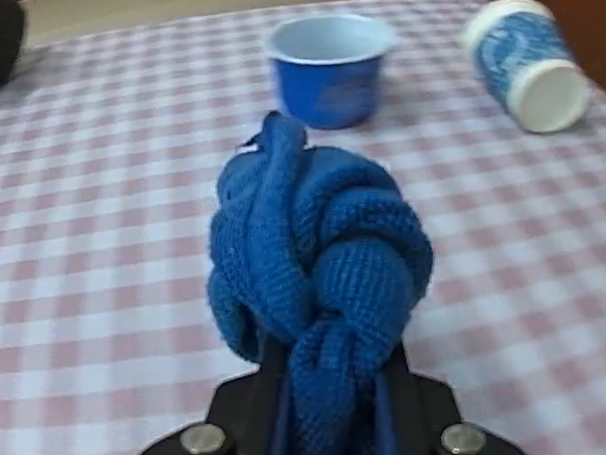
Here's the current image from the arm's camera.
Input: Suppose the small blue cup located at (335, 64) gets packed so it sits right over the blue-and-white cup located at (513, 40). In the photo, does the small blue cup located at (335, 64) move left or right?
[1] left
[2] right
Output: 2
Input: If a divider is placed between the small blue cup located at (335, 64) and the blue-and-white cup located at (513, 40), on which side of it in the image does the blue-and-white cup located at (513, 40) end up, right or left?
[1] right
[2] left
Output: 1
